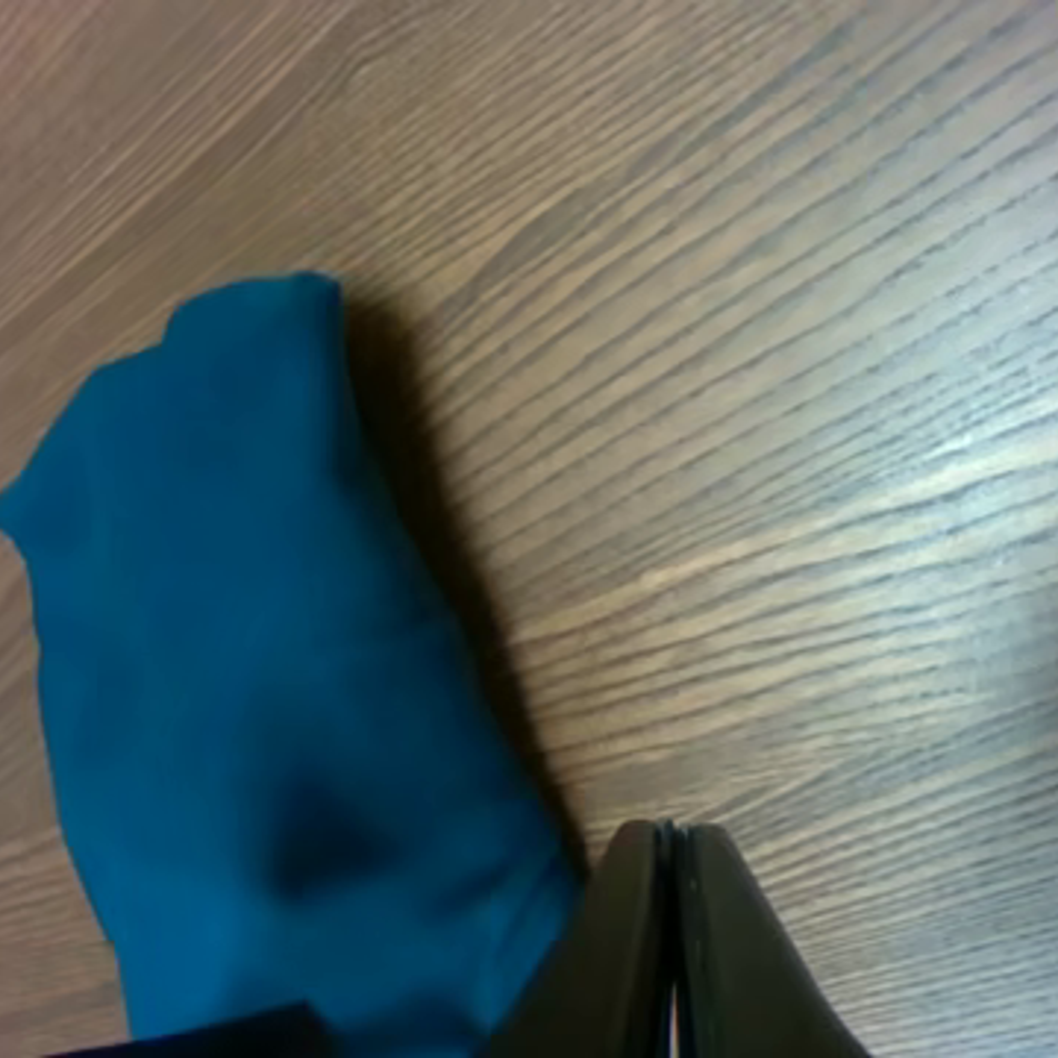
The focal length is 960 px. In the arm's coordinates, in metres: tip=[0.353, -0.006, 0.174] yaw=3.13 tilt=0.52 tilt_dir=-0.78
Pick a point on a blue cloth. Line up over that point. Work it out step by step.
Blue cloth: at (310, 833)
Going straight down, the gripper lands at: (926, 604)
Gap right in the picture ≈ -0.174 m
Gap up in the picture ≈ -0.074 m
Picture right, in the arm's axes = (cos(yaw), sin(yaw)) = (cos(3.13), sin(3.13)) = (-1.000, 0.012)
Picture up, in the arm's axes = (-sin(yaw), cos(yaw)) = (-0.012, -1.000)
Move = gap right × picture right + gap up × picture up = -0.174 × (-1.000, 0.012) + (-0.074) × (-0.012, -1.000) = (0.175, 0.072) m
Target = tip + move = (0.353, -0.006) + (0.175, 0.072) = (0.528, 0.066) m
Length of the move = √(0.175² + 0.072²) = 0.189 m
Lined up to begin with (within 0.02 m)? 0.189 ≥ 0.02, so no
